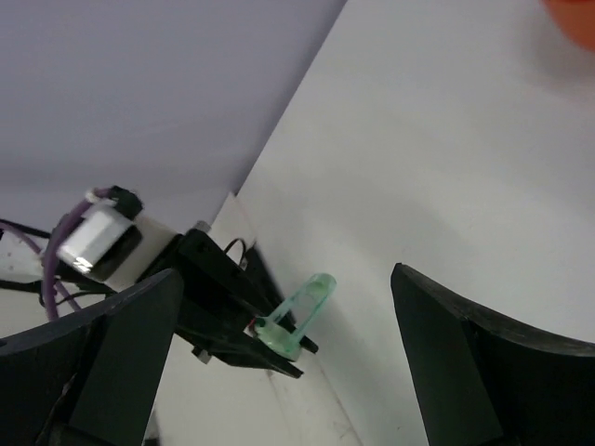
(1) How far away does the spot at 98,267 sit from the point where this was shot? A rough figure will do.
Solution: About 0.23 metres
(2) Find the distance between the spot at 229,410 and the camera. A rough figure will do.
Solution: About 0.61 metres
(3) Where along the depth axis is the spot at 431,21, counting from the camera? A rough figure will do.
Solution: About 0.49 metres
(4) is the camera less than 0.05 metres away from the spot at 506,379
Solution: No
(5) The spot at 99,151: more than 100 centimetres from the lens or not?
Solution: No
